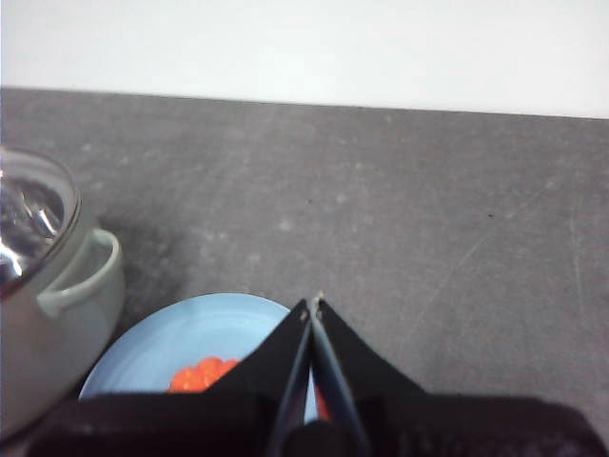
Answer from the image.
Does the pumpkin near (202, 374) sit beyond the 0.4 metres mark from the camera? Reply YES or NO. NO
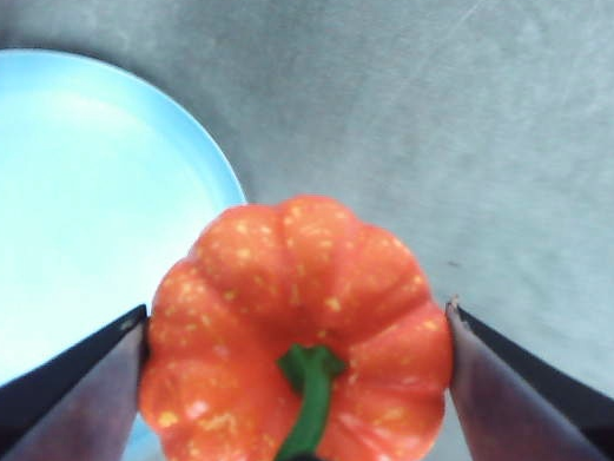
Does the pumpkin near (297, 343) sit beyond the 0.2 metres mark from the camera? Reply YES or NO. NO
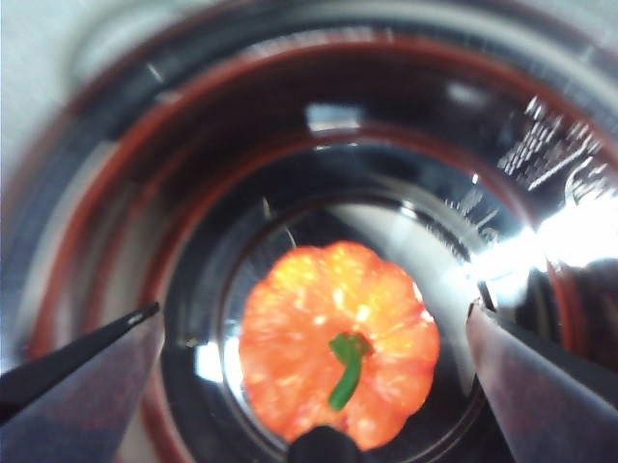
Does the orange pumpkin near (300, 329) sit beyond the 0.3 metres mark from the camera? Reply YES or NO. NO
